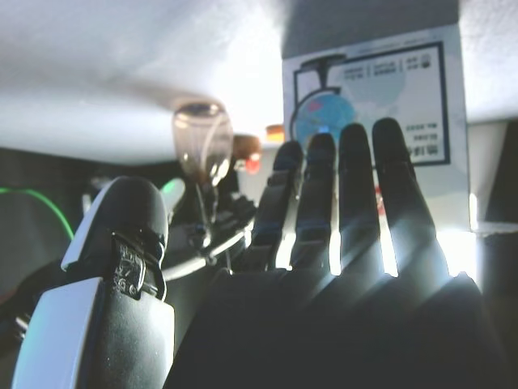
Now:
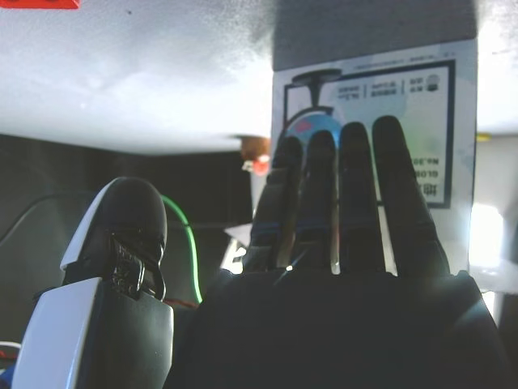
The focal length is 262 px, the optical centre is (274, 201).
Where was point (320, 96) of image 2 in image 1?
[327, 78]
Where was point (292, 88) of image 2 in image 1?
[301, 73]
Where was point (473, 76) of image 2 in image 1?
[458, 54]
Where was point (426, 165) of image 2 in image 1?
[427, 129]
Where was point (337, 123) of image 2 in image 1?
[345, 101]
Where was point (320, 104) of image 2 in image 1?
[328, 85]
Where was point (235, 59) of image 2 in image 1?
[250, 46]
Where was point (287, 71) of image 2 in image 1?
[296, 58]
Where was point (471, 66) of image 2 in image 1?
[456, 45]
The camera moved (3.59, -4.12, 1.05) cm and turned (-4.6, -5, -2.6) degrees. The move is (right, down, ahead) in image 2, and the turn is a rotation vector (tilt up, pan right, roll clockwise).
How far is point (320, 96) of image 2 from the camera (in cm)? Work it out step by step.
Same point in image 1: (327, 78)
Lens distortion: small
With the camera's turn undone = (327, 78) rotated by (4.6, 5, 2.6) degrees = (361, 51)
Disparity in y = 51 - 96 = -45 px
Pixels from centre = 51 - 201 = -150 px
Depth = (focal length * move down - pixels from centre * move ahead) / disparity = (262 * (-4.12) - (-150) * 1.05) / (-45) = (-1079.44 - (-157.5)) / (-45) = -921.94 / (-45) = 20.5 cm
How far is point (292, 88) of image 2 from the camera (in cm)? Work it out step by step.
Same point in image 1: (301, 73)
Lens distortion: small
With the camera's turn undone = (301, 73) rotated by (4.6, 5, 2.6) degrees = (333, 46)
Disparity in y = 46 - 88 = -42 px
Pixels from centre = 46 - 201 = -155 px
Depth = (focal length * move down - pixels from centre * move ahead) / disparity = (262 * (-4.12) - (-155) * 1.05) / (-42) = (-1079.44 - (-162.75)) / (-42) = -916.69 / (-42) = 21.8 cm
